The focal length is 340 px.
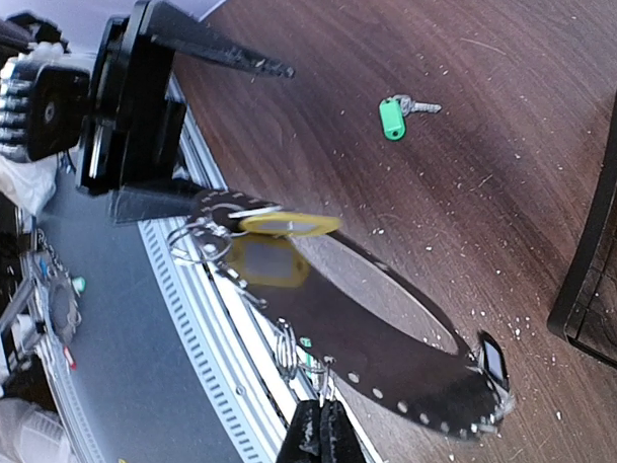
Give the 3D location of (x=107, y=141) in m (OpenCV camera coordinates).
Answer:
(-0.109, -0.049, 0.161)

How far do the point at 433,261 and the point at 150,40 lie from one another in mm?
292

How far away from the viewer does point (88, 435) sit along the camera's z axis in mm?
478

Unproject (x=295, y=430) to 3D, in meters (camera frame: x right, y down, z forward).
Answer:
(-0.003, 0.049, 0.075)

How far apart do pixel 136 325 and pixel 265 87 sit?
378 millimetres

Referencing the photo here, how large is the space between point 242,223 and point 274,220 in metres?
0.015

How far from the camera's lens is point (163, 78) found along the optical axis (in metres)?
0.171

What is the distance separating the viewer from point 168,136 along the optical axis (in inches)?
7.72

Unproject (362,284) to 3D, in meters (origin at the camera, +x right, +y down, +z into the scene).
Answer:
(0.053, 0.052, 0.338)

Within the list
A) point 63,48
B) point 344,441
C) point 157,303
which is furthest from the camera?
point 157,303

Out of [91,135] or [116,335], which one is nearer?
[91,135]

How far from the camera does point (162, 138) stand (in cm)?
19.2

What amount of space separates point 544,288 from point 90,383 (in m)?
0.676

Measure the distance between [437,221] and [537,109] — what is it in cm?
16.6

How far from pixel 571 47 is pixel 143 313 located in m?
0.653

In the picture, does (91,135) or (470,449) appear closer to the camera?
(91,135)

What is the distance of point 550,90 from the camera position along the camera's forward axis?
285 millimetres

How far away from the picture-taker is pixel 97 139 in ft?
0.514

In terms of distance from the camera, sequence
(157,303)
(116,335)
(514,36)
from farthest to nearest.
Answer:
(116,335) > (157,303) > (514,36)

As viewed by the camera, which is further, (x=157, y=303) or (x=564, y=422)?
(x=157, y=303)

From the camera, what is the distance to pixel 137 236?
1.529 ft

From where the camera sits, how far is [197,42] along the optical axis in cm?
14.0

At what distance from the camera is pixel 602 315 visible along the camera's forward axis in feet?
0.770
